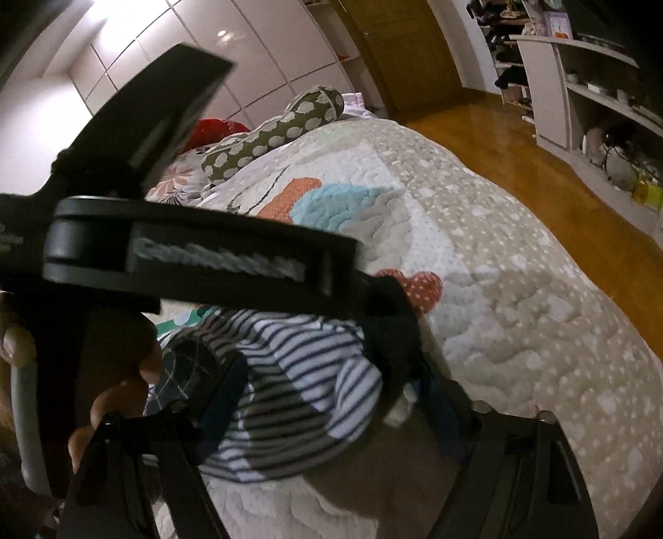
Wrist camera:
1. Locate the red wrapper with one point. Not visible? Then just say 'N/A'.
N/A
